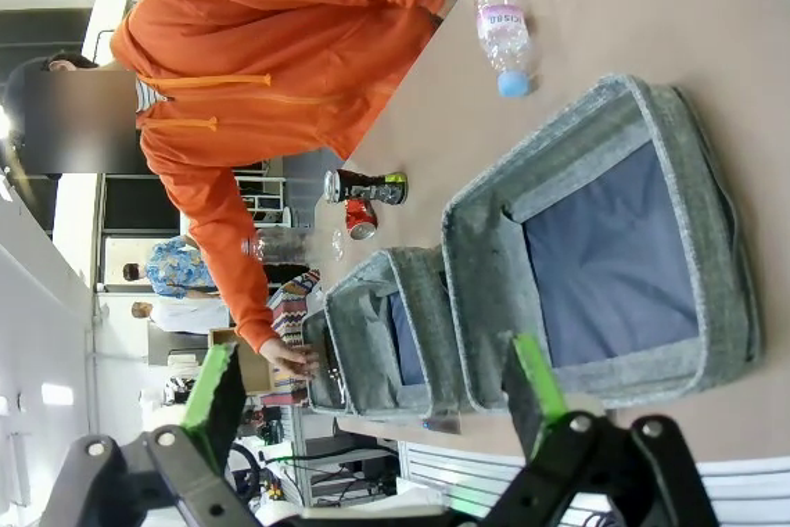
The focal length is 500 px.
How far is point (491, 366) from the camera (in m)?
0.485
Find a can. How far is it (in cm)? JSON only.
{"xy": [343, 183], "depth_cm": 78.4}
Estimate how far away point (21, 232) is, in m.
3.238
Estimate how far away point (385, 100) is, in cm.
105.6
